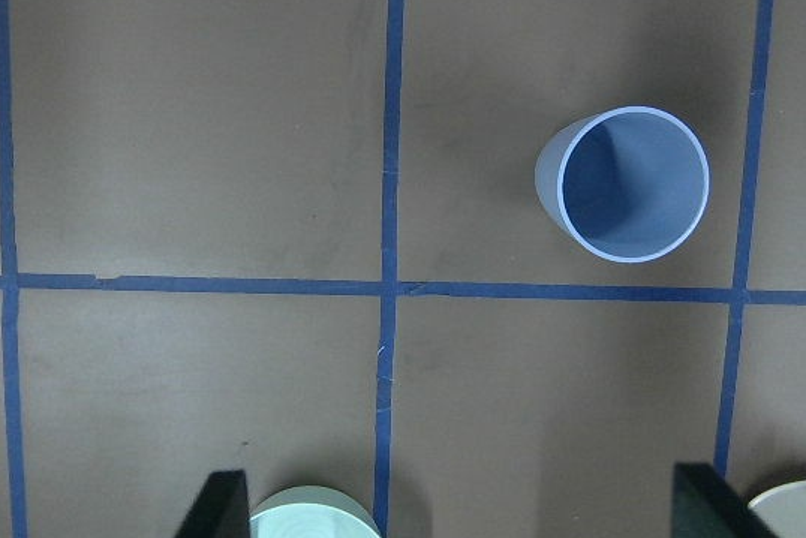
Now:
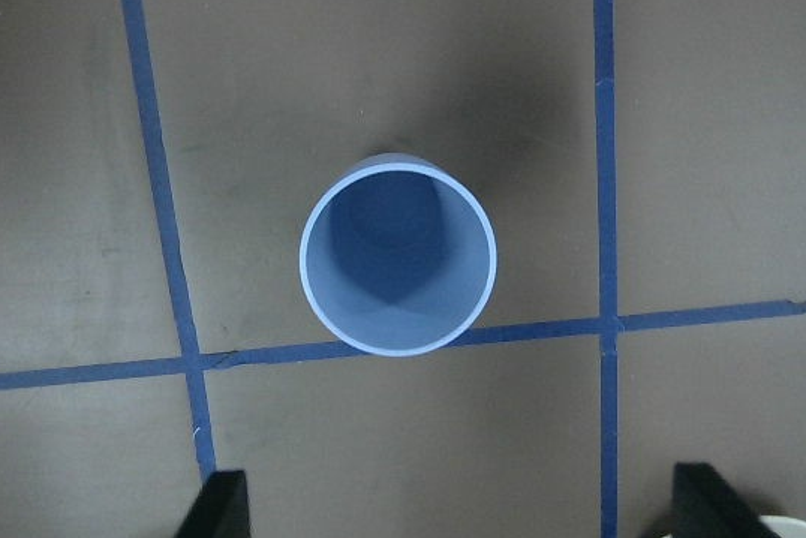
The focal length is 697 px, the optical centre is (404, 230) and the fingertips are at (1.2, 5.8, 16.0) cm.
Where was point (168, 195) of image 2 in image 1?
[395, 143]
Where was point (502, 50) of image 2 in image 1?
[680, 56]
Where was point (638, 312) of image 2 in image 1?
[764, 288]
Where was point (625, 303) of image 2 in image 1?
[754, 279]
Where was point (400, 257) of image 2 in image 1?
[578, 214]
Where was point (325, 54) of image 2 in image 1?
[541, 42]
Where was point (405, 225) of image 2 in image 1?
[586, 188]
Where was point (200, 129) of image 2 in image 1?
[431, 91]
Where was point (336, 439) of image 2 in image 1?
[497, 370]
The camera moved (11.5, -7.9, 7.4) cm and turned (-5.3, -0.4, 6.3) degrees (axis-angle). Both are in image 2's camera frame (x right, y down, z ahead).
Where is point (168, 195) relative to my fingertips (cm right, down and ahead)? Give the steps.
Same point in image 1: (395, 143)
Lens distortion: small
Without the rotation = (395, 143) rotated by (5.3, 0.4, -6.3) degrees = (387, 78)
Shift in x = 387 − 168 = 219 px
Pixels from centre = 387 − 404 = -17 px
Depth = (focal length × move right − pixels from centre × move ahead) / shift = (697 × 11.5 − (-17) × 7.4) / 219 = (8015.5 − (-125.8)) / 219 = 8141.3 / 219 = 37.2 cm
Right of the camera = (x − centre x) × depth / focal length = (168 − 404) × 37.2 / 697 = -12.6 cm
Down from the camera = (y − centre y) × depth / focal length = (195 − 230) × 37.2 / 697 = -1.9 cm
From the fingertips = (right, down, depth) − fingertips = (-12.6, -1.9, 37.2) − (1.2, 5.8, 16.0) = (-13.8, -7.7, 21.2) cm
Between the fingers? no
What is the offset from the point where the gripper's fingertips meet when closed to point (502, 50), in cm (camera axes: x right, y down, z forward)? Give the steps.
Same point in image 1: (680, 56)
Lens distortion: small
Without the rotation = (680, 56) rotated by (5.3, 0.4, -6.3) degrees = (669, -46)
Shift in x = 669 − 502 = 167 px
Pixels from centre = 669 − 404 = 265 px
Depth = (focal length × move right − pixels from centre × move ahead) / shift = (697 × 11.5 − 265 × 7.4) / 167 = (8015.5 − 1961) / 167 = 6054.5 / 167 = 36.3 cm
Right of the camera = (x − centre x) × depth / focal length = (502 − 404) × 36.3 / 697 = 5.1 cm
Down from the camera = (y − centre y) × depth / focal length = (50 − 230) × 36.3 / 697 = -9.4 cm
From the fingertips = (right, down, depth) − fingertips = (5.1, -9.4, 36.3) − (1.2, 5.8, 16.0) = (3.9, -15.2, 20.3) cm
Between the fingers? no
